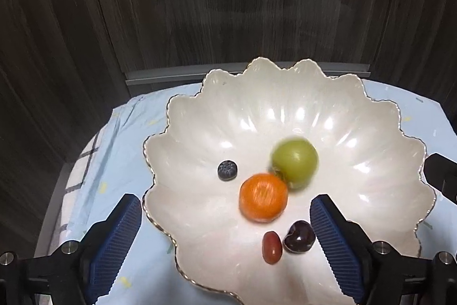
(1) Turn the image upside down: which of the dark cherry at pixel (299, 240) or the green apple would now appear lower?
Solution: the green apple
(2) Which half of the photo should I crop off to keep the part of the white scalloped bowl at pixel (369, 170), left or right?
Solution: left
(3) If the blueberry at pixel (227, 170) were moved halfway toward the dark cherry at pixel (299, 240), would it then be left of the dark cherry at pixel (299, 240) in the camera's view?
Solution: yes
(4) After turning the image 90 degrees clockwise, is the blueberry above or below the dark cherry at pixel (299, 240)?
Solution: above
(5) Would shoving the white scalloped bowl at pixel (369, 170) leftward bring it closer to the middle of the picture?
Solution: yes
